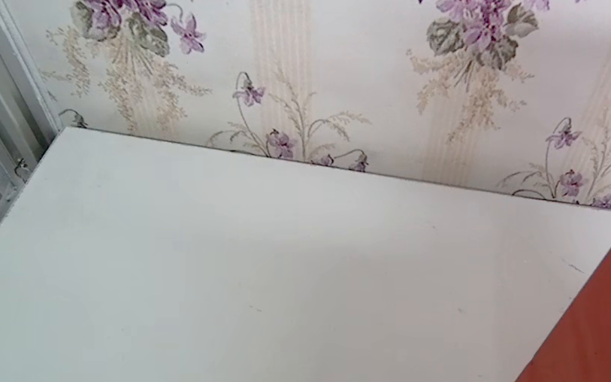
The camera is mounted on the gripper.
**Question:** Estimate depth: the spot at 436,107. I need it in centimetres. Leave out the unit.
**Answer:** 36.9

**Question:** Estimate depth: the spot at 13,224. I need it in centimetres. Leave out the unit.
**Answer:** 36.9

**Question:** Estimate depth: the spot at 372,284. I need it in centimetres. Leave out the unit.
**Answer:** 32.8

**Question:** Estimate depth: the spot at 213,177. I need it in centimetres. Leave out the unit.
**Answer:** 39.3

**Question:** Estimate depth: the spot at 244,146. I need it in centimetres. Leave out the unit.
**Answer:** 42.4

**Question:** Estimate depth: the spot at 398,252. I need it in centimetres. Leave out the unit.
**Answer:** 34.4

